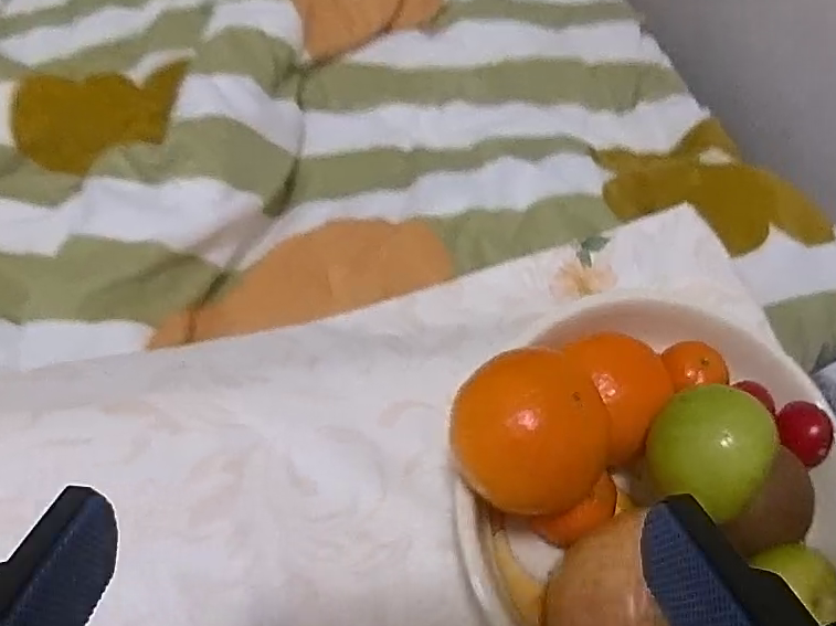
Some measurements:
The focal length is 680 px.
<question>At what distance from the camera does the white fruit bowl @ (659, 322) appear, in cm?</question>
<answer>Estimated at 30.4 centimetres.</answer>
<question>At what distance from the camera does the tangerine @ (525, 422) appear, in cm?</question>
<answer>Estimated at 21.4 centimetres.</answer>
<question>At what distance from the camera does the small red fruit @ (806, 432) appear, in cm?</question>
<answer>Estimated at 26.0 centimetres.</answer>
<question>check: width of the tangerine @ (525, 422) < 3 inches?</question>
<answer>yes</answer>
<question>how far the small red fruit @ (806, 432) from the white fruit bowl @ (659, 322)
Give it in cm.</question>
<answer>roughly 8.9 centimetres</answer>
